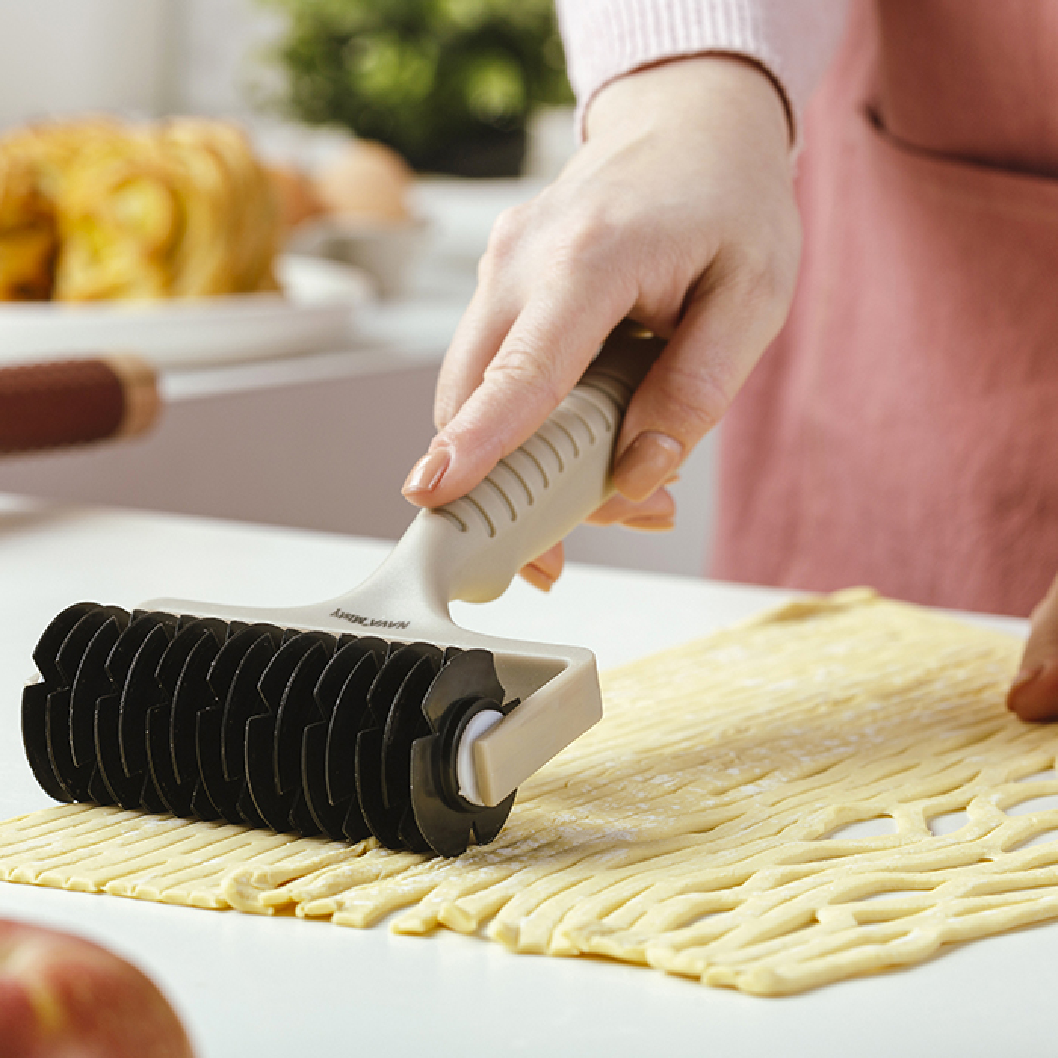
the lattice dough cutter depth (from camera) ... 22.1 inches.
